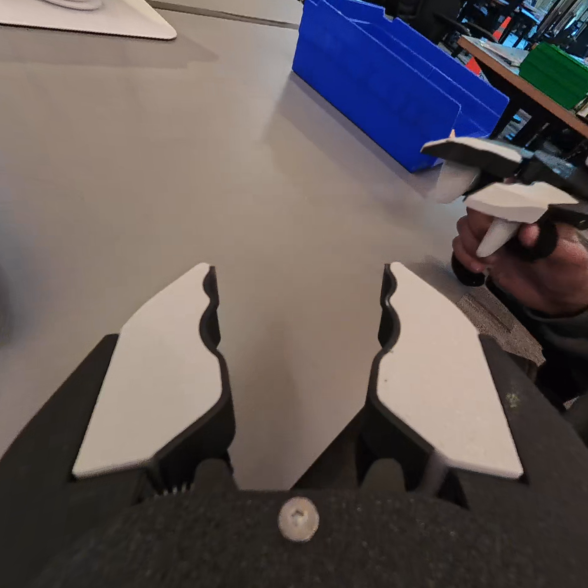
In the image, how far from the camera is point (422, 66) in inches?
22.02

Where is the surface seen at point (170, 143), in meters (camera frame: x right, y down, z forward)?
(-0.116, -0.144, 0.316)

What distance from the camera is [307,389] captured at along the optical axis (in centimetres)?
22.1

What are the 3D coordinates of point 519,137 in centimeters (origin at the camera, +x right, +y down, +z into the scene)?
(150.1, -104.5, 213.5)

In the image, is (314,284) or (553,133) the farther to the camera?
(553,133)

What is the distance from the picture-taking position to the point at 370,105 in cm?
45.7

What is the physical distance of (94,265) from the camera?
0.219 meters

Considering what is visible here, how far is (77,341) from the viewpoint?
0.190 m

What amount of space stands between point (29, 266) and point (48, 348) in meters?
0.058

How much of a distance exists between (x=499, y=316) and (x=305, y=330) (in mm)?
1519

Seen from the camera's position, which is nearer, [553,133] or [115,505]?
[115,505]

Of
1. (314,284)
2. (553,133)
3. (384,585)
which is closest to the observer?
(384,585)

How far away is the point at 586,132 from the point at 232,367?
1.773 meters

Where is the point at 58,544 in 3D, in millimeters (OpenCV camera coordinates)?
(-35, 37, 52)

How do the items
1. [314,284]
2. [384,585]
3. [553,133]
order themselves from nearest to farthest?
[384,585] → [314,284] → [553,133]

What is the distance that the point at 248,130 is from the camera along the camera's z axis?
377 mm

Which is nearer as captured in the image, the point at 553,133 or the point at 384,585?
the point at 384,585

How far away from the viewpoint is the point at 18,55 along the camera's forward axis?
0.313 m

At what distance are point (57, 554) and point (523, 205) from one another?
0.270 metres

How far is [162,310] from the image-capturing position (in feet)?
0.325

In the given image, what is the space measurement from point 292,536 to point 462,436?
1.43 inches

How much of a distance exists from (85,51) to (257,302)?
13.54 inches

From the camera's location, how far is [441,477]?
62mm
